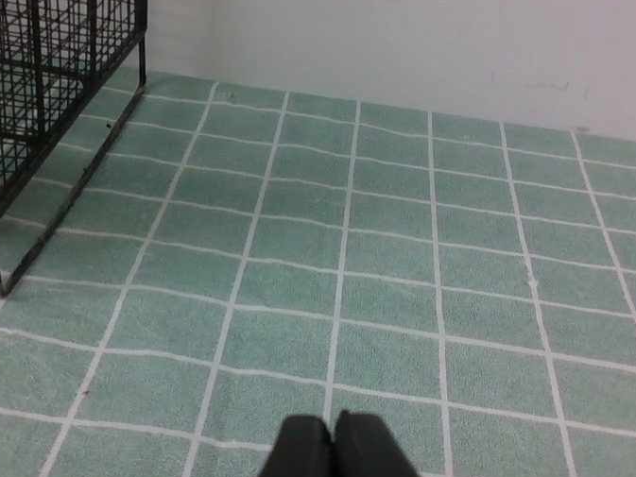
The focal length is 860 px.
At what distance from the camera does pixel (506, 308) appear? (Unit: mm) 425
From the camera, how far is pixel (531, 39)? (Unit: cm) 56.3
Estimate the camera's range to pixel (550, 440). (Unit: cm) 35.3
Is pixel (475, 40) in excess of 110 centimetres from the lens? No
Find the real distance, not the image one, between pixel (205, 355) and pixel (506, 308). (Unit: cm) 15.3
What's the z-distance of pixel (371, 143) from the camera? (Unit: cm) 56.0
